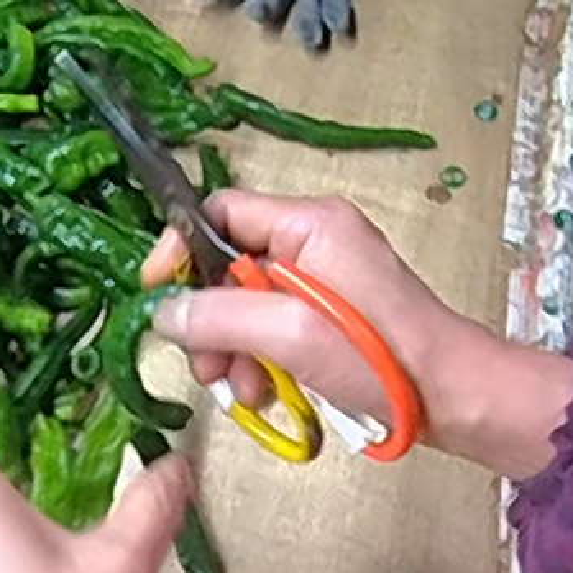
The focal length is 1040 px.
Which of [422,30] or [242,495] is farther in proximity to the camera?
[422,30]

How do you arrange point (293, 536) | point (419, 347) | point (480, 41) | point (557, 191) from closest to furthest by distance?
point (419, 347), point (293, 536), point (557, 191), point (480, 41)

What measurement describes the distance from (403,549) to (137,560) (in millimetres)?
262

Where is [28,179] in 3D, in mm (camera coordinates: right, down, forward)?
(-152, -63, 620)

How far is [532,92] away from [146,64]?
265 millimetres

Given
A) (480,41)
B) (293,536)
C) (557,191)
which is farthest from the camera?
(480,41)

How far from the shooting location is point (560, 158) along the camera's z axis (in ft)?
2.182

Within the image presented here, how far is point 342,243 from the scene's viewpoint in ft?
1.192

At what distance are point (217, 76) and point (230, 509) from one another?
30.7 centimetres

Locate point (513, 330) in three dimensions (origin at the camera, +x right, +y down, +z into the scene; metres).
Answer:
(0.137, 0.027, 0.628)

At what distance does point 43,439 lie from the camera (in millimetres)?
568

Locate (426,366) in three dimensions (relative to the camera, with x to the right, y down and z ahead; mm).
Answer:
(47, 27, 350)

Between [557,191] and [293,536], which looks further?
[557,191]

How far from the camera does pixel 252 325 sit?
0.351 meters

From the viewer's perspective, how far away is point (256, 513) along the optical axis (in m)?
0.574

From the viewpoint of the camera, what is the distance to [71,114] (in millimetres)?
657

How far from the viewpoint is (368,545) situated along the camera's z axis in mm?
566

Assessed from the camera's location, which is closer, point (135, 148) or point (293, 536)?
point (135, 148)

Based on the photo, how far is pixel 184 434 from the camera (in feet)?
1.911

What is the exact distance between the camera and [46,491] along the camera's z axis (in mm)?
558

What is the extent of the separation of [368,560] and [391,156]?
0.263 m

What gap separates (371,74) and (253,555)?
0.342 meters

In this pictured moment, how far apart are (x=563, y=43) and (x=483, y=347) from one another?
16.62 inches
